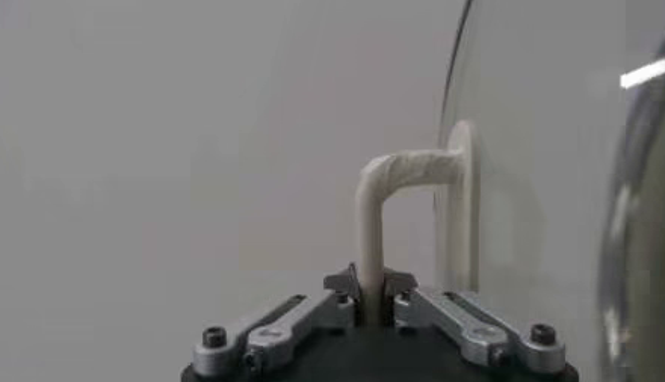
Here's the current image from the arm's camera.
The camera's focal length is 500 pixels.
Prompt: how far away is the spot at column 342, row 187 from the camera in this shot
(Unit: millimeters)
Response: Maybe 533 millimeters.

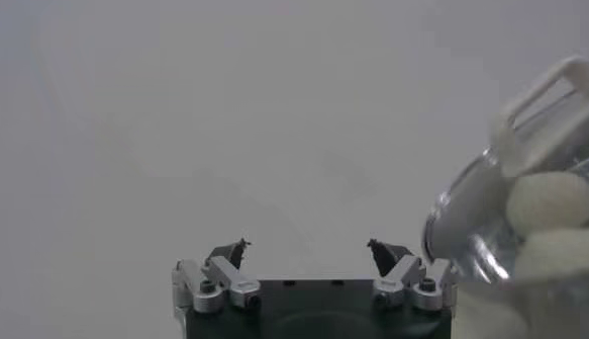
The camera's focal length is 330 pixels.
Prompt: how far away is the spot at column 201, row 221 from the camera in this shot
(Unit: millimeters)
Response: Maybe 516 millimeters.

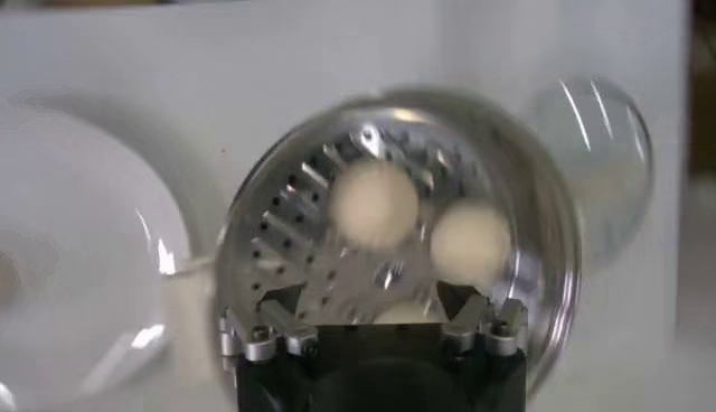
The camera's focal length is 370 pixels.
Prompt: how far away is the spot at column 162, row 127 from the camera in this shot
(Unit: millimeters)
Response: Maybe 410 millimeters.

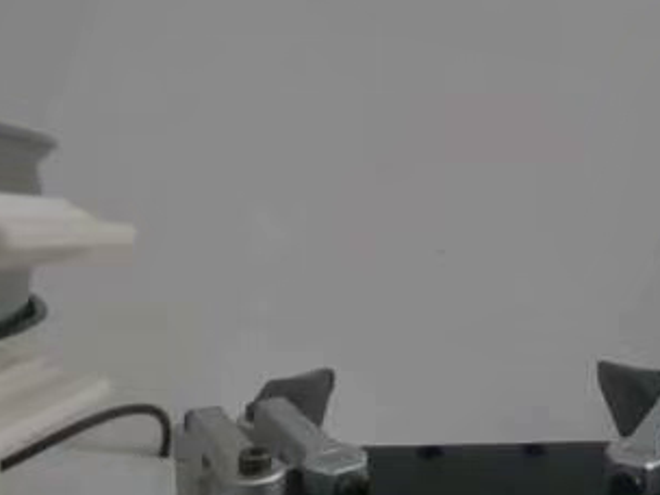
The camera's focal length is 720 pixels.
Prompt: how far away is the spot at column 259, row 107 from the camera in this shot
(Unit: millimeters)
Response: Maybe 587 millimeters.

